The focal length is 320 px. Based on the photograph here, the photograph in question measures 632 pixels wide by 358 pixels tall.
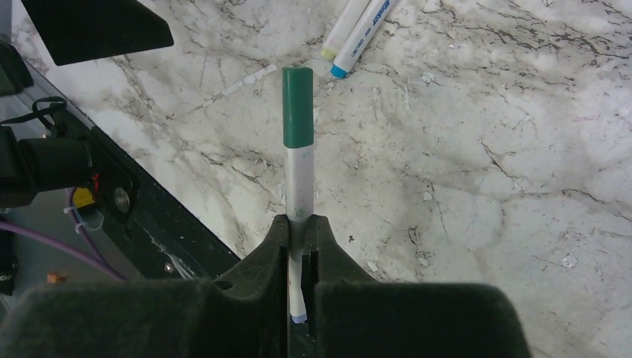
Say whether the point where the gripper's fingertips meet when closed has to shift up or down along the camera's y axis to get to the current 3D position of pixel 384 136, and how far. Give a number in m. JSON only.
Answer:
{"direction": "up", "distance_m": 0.049}

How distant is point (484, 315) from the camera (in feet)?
0.105

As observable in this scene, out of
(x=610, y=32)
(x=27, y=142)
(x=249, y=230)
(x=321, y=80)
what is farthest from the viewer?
(x=27, y=142)

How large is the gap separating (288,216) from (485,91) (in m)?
0.134

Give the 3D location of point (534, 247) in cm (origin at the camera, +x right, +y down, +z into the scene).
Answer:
(12.4, 3.8, 18.3)

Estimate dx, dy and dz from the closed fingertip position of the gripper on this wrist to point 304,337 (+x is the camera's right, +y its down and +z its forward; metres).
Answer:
(0.004, 0.009, -0.093)

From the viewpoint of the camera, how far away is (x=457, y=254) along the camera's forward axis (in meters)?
0.206

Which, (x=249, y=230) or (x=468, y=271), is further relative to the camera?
(x=249, y=230)

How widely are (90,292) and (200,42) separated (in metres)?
0.297

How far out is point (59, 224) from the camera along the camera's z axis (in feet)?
1.611

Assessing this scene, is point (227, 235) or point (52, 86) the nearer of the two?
point (227, 235)

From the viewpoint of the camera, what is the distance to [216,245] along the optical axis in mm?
322

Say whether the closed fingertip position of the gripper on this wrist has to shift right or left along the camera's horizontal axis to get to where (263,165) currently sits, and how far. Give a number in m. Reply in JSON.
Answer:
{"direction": "left", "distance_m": 0.040}

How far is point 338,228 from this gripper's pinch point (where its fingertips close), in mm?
102

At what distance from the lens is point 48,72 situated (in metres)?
0.438

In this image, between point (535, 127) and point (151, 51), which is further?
point (151, 51)

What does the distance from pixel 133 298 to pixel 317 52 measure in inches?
8.85

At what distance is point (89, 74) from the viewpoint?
386 mm

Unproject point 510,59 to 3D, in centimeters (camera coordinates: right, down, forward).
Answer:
(10.5, -6.6, 17.4)

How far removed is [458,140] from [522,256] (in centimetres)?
7.7

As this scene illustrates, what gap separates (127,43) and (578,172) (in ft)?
0.826

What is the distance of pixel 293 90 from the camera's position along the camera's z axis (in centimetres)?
12.0

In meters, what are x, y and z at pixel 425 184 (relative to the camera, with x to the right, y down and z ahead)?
(0.069, 0.002, 0.208)

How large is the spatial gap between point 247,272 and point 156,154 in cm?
31.1

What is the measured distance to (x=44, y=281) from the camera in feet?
1.847

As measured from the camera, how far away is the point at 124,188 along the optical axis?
377mm

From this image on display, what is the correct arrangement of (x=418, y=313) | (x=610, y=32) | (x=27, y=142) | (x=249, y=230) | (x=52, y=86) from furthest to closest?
(x=52, y=86)
(x=27, y=142)
(x=249, y=230)
(x=610, y=32)
(x=418, y=313)
